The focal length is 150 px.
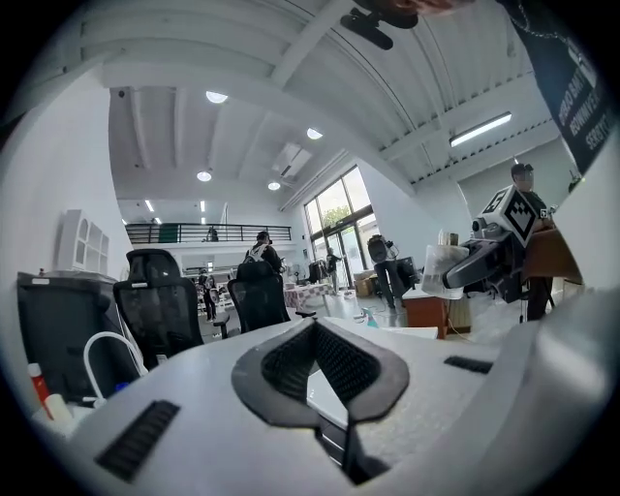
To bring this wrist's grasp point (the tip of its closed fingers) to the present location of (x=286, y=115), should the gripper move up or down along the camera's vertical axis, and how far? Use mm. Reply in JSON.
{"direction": "up", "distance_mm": 1313}

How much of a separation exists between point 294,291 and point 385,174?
2.568 meters

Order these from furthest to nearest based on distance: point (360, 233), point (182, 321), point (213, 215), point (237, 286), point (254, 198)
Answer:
point (254, 198)
point (213, 215)
point (360, 233)
point (237, 286)
point (182, 321)

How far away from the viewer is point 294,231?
23.503 feet

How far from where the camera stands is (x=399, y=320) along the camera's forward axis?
6.832ft

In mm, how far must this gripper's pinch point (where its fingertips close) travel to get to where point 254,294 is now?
1302

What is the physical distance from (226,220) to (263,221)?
1758 millimetres

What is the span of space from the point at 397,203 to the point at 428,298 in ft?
10.870

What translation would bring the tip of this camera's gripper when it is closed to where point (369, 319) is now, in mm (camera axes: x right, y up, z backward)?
(348, -389, -701)

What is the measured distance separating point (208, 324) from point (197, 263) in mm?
2788

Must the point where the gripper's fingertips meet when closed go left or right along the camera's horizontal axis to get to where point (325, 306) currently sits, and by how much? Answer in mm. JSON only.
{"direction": "right", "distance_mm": 227}

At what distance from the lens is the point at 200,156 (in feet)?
13.914

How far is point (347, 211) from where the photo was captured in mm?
5437

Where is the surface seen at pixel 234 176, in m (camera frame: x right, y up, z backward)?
(-3.452, 3.187, -5.800)

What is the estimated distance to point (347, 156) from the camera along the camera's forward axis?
4.585 meters

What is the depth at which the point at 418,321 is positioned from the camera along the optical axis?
1.358m

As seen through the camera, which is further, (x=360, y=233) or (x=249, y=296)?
(x=360, y=233)

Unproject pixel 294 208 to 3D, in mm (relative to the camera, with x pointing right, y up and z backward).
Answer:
(-829, 1946, -7216)

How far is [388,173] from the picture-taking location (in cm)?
237.5

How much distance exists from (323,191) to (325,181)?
50.7 cm

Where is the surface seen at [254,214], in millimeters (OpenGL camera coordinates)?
(-2693, 1544, -6556)

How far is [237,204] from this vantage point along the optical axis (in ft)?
19.991

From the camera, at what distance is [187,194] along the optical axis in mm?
4656

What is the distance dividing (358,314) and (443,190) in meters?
3.660

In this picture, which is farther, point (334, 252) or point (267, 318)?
point (334, 252)

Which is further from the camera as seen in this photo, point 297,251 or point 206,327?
point 297,251

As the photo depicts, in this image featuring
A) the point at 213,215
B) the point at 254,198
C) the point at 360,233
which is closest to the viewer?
the point at 360,233
